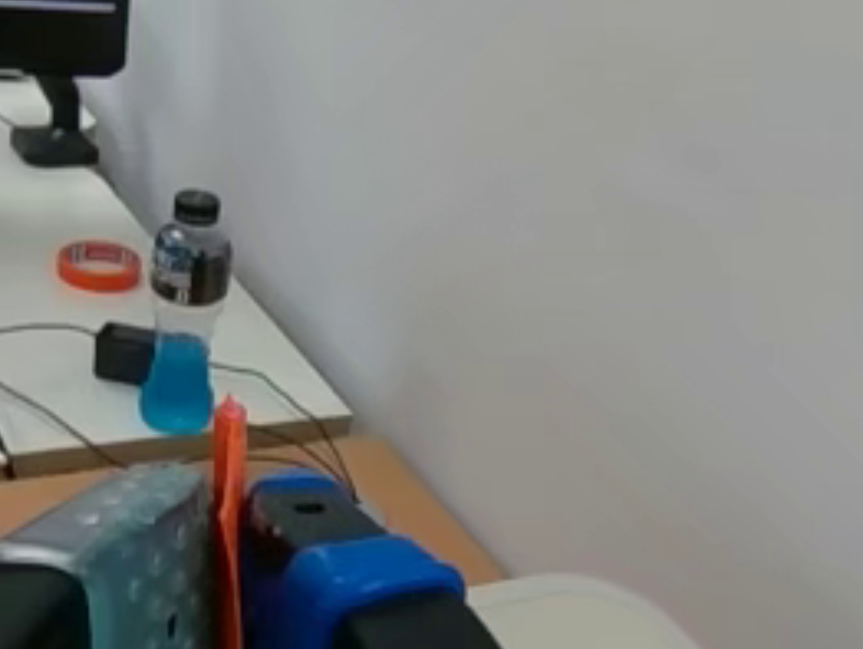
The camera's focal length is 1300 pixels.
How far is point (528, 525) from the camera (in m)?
1.073
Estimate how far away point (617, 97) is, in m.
0.908
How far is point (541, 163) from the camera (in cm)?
99.3
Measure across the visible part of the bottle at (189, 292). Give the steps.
Actual span ~ 22.4 cm
Endpoints: (180, 434), (197, 194)
Apparent span = sqrt((197 - 180)**2 + (434 - 194)**2) = 241 px
